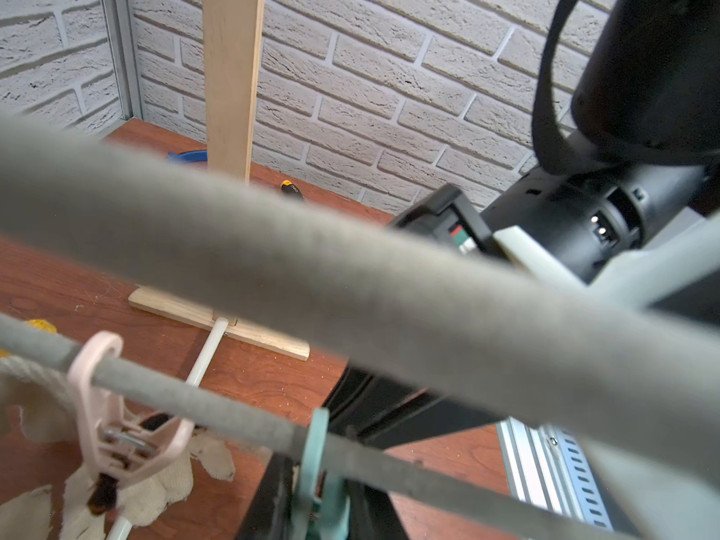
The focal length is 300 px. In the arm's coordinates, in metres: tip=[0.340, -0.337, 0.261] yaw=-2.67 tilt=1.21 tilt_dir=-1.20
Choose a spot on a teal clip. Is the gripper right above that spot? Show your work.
Teal clip: pixel (321, 514)
Going straight down, the gripper lands at: (322, 450)
Gap right in the image ≈ -0.001 m
Gap up in the image ≈ -0.016 m
Image right, in the arm's axes = (cos(yaw), sin(yaw)) = (cos(-2.67), sin(-2.67)) = (-0.891, -0.454)
Image up, in the arm's axes = (-sin(yaw), cos(yaw)) = (0.454, -0.891)
Move = gap right × image right + gap up × image up = -0.001 × (-0.891, -0.454) + (-0.016) × (0.454, -0.891) = (-0.006, 0.015) m
New position = tip + move = (0.340, -0.337) + (-0.006, 0.015) = (0.334, -0.322) m
Distance to move = √((-0.006)² + 0.015²) = 0.016 m
Lined up (within 0.02 m)? 0.016 < 0.02, so yes
